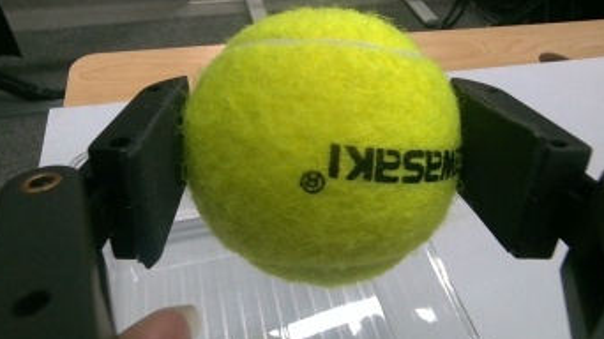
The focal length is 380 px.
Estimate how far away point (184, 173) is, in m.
0.101
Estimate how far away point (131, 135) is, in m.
0.079
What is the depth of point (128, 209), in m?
0.078
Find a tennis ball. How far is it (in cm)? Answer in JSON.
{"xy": [322, 113], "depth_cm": 8.0}
